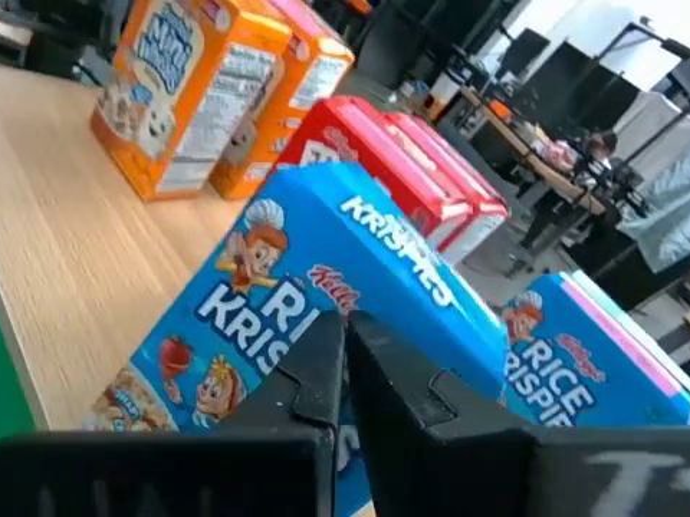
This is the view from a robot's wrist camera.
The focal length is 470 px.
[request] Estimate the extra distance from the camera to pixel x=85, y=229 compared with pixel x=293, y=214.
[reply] 4.5 inches
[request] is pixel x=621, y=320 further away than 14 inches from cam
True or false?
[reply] false
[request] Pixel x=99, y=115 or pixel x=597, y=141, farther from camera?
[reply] pixel x=597, y=141
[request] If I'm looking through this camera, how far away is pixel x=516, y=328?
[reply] 8.2 inches
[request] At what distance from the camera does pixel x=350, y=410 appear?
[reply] 3.8 inches
